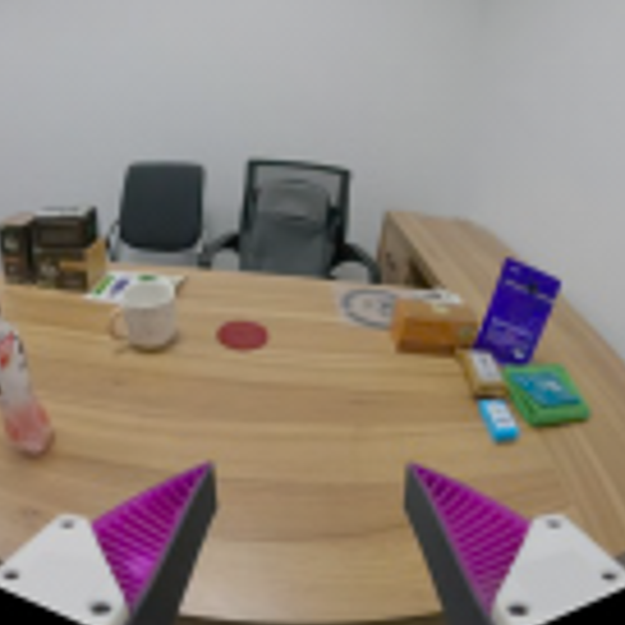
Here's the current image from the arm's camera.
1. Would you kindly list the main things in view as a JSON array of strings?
["wooden table", "white mug", "flat red circle", "bottle with pink contents", "dark boxes", "office chairs", "orange-brown box", "purple package", "green and teal packet", "small blue item", "small tan item", "wooden cabinet", "papers", "gripper fingers"]
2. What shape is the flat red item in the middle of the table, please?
Round, like a disc.
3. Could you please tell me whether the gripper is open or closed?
It is open.
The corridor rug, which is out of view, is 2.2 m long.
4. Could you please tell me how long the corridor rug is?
2.2 m
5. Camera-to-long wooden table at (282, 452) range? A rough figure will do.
Around 482 mm.
